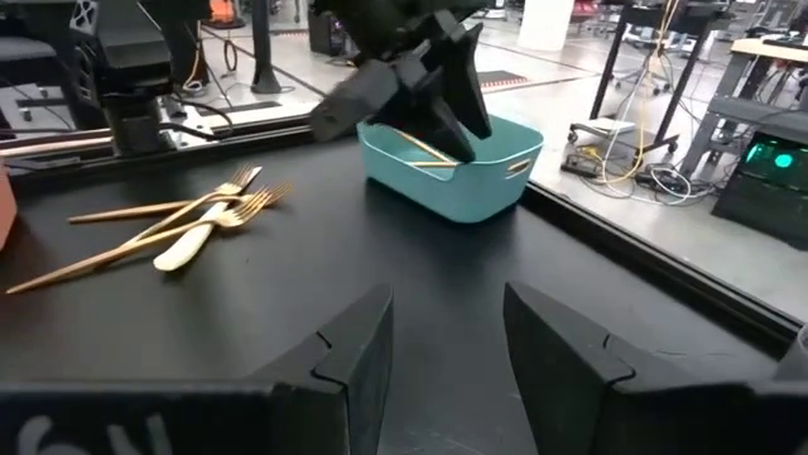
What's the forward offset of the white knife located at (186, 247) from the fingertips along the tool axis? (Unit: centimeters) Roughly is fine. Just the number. 24
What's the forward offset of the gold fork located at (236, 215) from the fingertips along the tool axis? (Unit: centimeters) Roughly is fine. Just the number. 30
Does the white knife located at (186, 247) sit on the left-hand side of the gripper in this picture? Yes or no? Yes.
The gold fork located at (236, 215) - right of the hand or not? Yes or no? No.
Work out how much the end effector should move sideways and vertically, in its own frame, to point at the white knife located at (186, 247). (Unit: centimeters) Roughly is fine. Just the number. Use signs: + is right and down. (-21, 9)
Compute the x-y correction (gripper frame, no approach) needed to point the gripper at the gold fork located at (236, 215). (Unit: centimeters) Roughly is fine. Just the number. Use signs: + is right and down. (-19, 8)
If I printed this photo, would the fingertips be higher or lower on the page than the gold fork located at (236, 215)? Lower.
